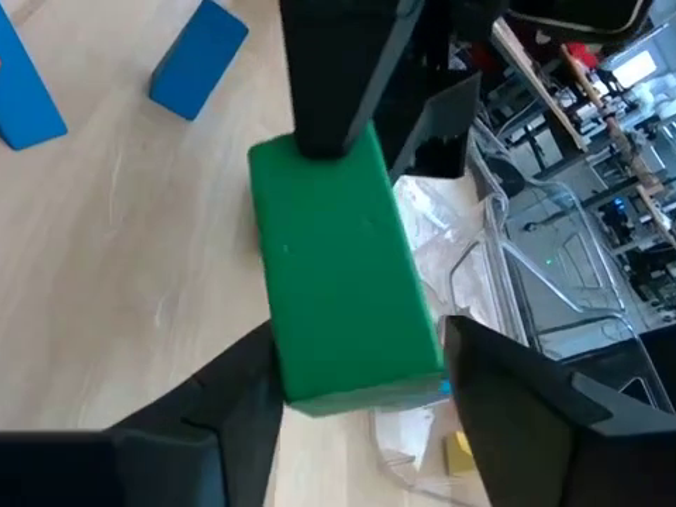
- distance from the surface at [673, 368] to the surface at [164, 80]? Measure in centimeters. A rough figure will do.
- 153 centimetres.
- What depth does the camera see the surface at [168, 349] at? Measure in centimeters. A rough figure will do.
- 20 centimetres.
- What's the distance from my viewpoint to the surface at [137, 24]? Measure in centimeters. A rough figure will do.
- 28 centimetres.
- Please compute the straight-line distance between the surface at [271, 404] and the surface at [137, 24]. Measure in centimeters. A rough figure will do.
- 28 centimetres.
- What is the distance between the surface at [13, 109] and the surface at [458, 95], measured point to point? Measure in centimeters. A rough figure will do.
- 18 centimetres.
